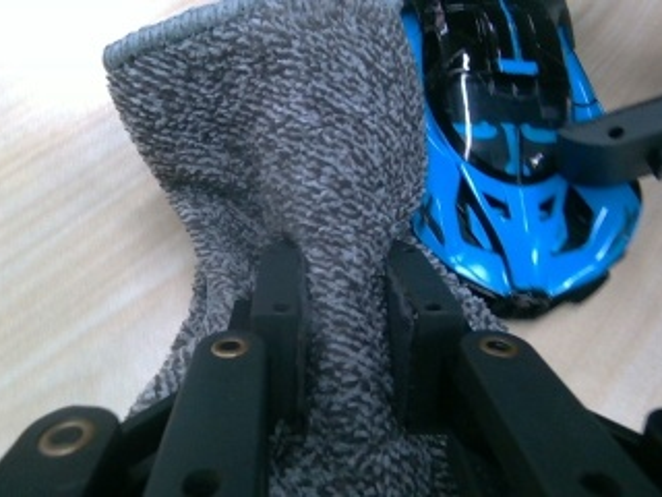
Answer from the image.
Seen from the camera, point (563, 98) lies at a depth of 139 mm.
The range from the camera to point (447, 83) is 135 mm.
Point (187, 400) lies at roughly 56 mm from the camera.
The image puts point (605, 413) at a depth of 127 mm.
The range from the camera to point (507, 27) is 140 mm.
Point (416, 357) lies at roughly 73 mm from the camera.
